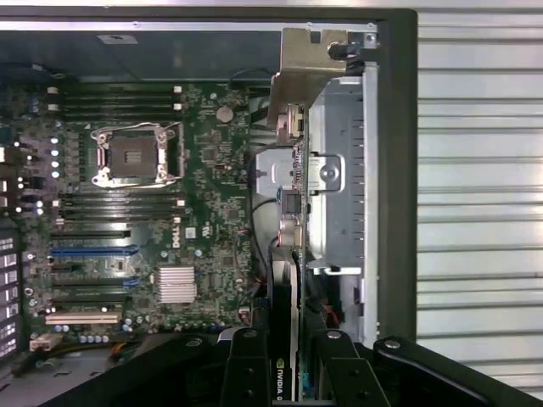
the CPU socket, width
0.103 m
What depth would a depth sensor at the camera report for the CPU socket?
0.408 m
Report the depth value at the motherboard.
0.410 m
